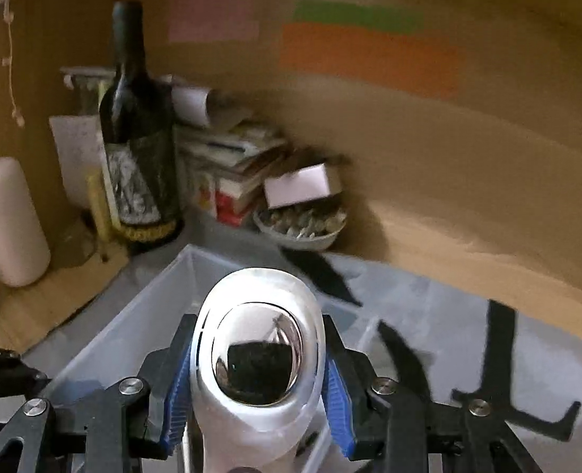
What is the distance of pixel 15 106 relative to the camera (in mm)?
272

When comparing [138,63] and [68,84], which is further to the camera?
[68,84]

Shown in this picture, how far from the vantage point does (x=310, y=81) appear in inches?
14.30

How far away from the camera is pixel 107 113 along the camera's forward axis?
25.8cm

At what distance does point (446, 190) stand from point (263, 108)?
0.828 feet

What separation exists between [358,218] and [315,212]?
80 mm

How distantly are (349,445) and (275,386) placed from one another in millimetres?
35

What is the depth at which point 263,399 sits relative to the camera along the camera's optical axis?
9.3 cm

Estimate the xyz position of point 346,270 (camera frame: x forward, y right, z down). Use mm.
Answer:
(363, 62, 37)

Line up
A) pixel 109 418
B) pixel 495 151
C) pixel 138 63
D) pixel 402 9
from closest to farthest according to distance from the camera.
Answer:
pixel 109 418
pixel 138 63
pixel 402 9
pixel 495 151

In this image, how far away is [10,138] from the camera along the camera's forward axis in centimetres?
28.1

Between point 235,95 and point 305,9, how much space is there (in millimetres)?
153

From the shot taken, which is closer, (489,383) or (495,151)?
(489,383)

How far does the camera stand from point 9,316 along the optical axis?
267mm

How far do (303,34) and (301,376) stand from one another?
1.208 feet

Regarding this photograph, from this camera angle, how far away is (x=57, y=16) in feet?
0.89

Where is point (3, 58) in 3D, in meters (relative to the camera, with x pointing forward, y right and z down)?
(0.230, -0.332, -0.220)

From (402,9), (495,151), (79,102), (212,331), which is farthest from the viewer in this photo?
(79,102)

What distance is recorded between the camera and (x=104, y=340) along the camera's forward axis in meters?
0.19

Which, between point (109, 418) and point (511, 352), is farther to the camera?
point (511, 352)

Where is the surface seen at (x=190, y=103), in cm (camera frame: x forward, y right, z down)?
(30.0, -9.9, -13.5)

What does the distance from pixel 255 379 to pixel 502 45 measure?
370mm

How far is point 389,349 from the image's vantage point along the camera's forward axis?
28.8 cm
